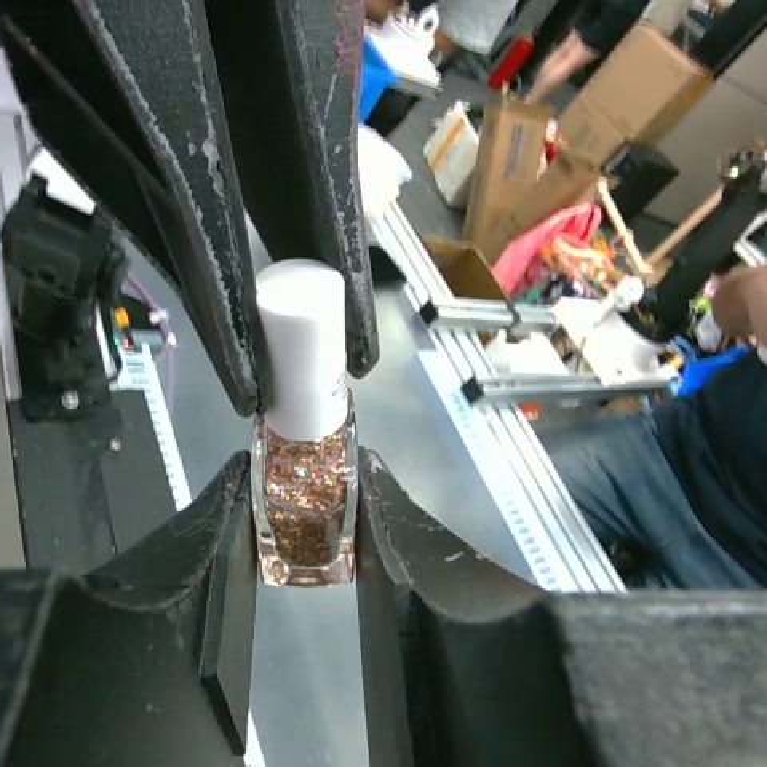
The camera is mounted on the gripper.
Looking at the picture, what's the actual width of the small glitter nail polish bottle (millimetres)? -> 18 mm.
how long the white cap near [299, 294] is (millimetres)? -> 32 mm.
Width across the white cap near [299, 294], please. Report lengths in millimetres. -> 13 mm.
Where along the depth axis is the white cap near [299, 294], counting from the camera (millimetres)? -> 99 mm.
